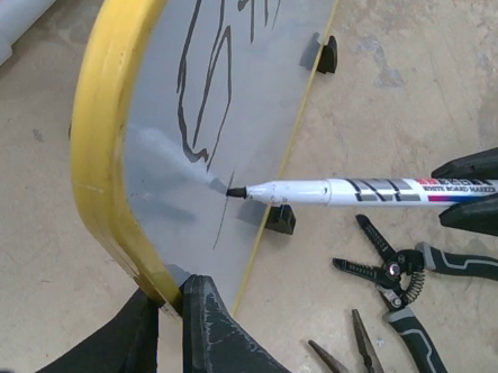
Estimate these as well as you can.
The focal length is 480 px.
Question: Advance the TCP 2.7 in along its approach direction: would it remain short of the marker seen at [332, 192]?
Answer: No.

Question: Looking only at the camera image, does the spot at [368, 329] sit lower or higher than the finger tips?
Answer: Lower.

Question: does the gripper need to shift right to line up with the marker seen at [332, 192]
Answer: Yes.

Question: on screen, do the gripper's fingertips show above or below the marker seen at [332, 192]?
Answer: Below.

